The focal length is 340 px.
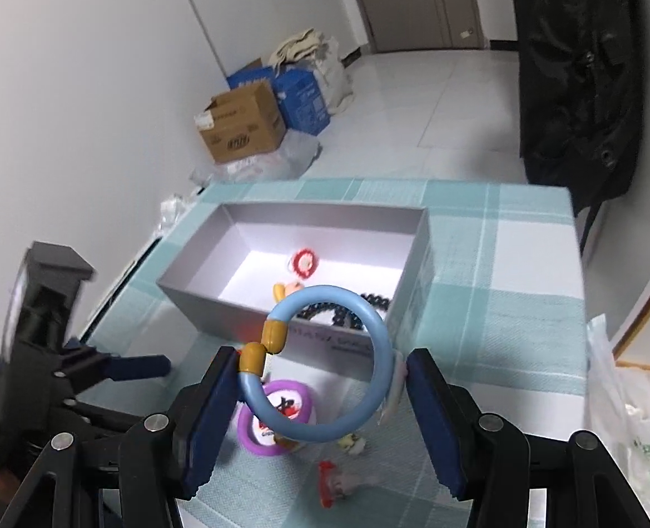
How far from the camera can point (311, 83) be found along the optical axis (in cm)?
131.4

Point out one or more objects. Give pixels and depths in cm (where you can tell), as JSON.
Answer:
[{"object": "open grey box", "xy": [228, 303], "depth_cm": 20.0}, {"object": "blue ring bracelet", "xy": [373, 325]}, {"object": "cardboard carton", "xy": [242, 128], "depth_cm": 110.4}, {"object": "black backpack", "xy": [573, 48], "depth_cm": 23.8}]

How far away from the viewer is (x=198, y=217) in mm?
412

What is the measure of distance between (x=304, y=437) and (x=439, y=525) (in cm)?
10.4

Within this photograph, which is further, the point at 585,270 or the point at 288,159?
the point at 288,159

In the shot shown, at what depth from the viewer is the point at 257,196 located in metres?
0.401

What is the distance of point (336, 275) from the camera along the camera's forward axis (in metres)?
0.277

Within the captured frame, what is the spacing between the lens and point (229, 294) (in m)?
0.299

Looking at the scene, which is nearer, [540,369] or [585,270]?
[540,369]

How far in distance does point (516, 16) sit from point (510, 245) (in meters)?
0.403

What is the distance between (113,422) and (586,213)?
2.379 feet

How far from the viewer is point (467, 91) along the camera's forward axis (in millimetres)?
1399

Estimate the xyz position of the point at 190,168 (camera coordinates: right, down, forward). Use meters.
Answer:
(-0.515, -0.369, 1.213)

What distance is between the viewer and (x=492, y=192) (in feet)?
0.945

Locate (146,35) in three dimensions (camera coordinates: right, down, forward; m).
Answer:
(-0.631, -0.809, 0.889)

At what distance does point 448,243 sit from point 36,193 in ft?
3.505

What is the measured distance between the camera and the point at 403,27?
1.975 meters

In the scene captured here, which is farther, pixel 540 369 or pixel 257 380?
pixel 540 369
